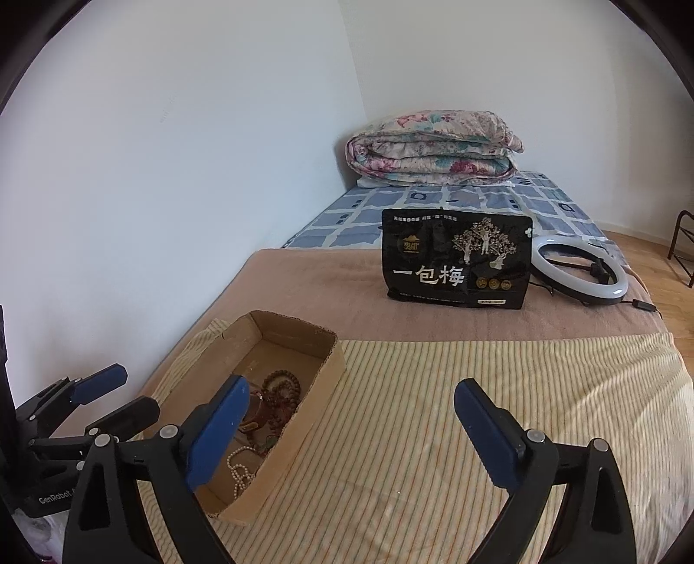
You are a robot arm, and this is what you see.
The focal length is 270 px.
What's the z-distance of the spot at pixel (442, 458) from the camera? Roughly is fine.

around 232 millimetres

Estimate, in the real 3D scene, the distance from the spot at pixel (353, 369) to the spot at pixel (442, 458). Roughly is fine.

around 168 millimetres

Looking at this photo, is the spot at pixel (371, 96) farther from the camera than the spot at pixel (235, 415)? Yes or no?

yes

